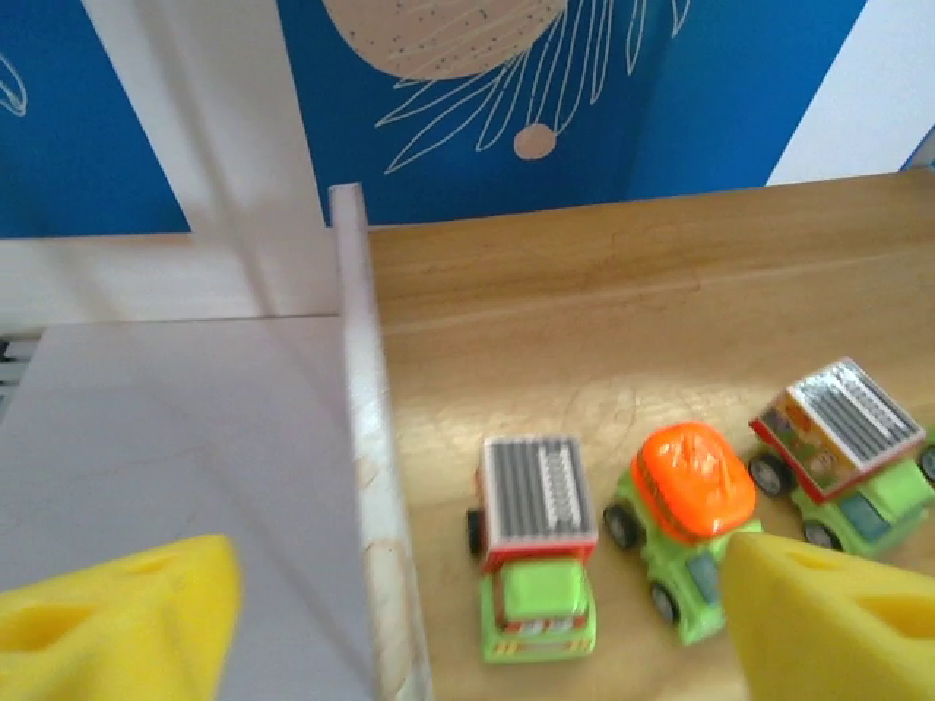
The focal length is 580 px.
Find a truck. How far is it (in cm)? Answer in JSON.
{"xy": [533, 525], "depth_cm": 13.8}
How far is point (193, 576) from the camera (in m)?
0.081
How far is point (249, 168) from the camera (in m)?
0.486
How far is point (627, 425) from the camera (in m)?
0.194
